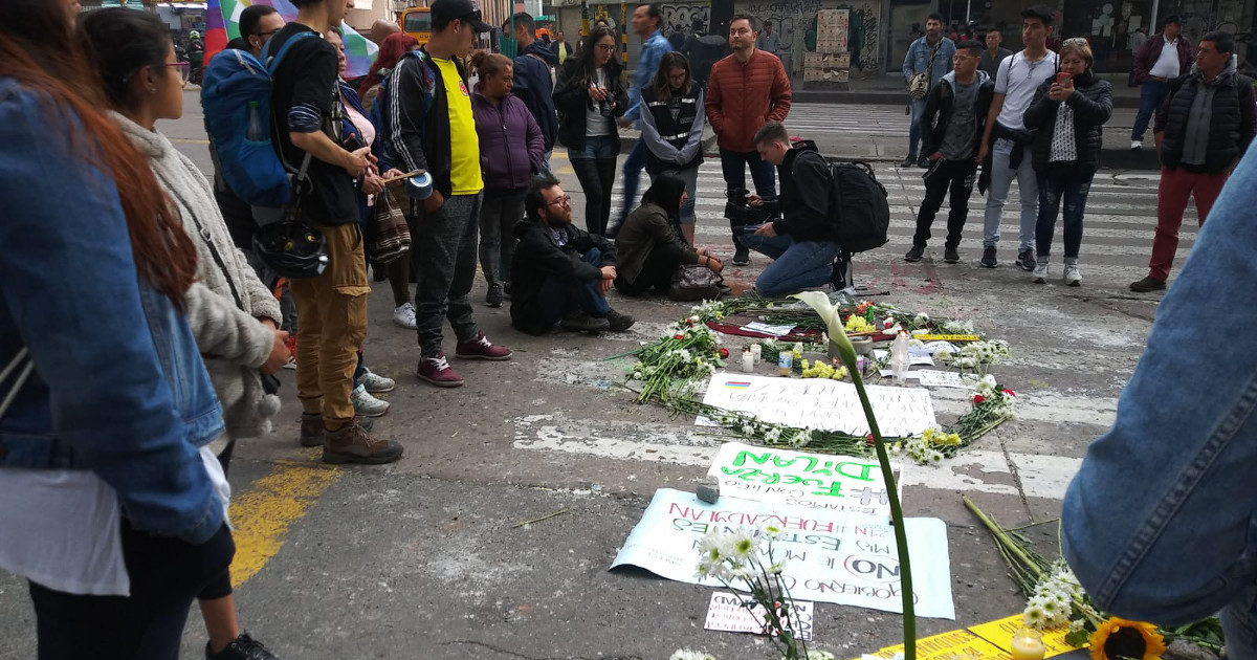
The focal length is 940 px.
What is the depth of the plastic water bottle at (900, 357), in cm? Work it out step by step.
Edge pixels: (900, 330), (898, 385)
Physical size ≈ 32.3 cm
Size in pixels = √((900 − 898)² + (385 − 330)²) = 55 px
Distance = focal length × physical size / size in pixels = 940 × 32.3 / 55 = 552.0 cm
